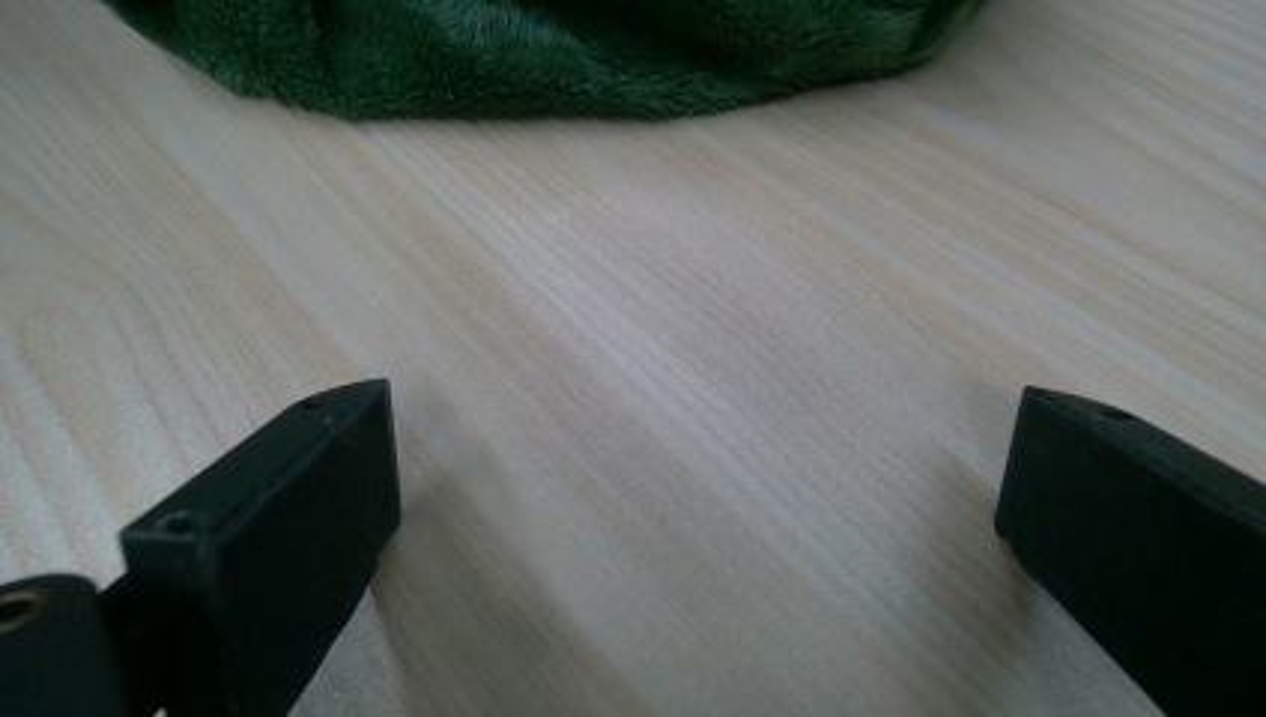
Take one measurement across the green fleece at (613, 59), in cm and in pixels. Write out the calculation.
Real size ≈ 15.7 cm
Edge pixels: (189, 59), (924, 59)
Size in the image = 924 - 189 = 735 px
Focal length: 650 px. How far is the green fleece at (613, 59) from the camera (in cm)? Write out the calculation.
Distance from the camera = focal length × real size / size in the image = 650 × 15.7 / 735 = 13.9 cm
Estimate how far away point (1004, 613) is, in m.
0.09
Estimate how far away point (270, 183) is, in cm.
12.9
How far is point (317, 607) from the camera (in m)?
0.06
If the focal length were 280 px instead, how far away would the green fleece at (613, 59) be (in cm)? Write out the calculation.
Distance from the camera = focal length × real size / size in the image = 280 × 15.7 / 735 = 6.0 cm
